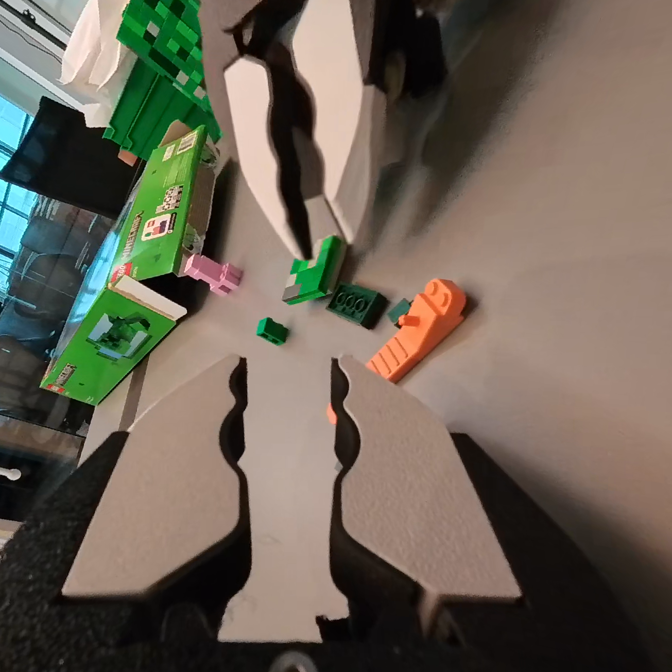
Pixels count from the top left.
Question: Is the point at (634, 480) nearer the camera than the point at (349, 213) is?
Answer: Yep

Question: Is the point at (532, 446) nearer the camera than the point at (412, 27) is?
Answer: Yep

Question: Is the point at (622, 365) nearer the camera than the point at (29, 416) is?
Answer: Yep

Question: Work out how far the point at (201, 206) is from the camera's viewpoint. Measure in cm. No need to be exact. Spell it out.
Answer: Forty-two centimetres

Question: How long would a straight line from the point at (412, 27) to the point at (532, 446) be? Measure in cm. No need to be exact. Spell it out.
Answer: Eighteen centimetres

Question: Checking: how far is the point at (622, 365) from the point at (201, 206)? Measure in cm. No need to be exact. Spell it out.
Answer: Forty centimetres

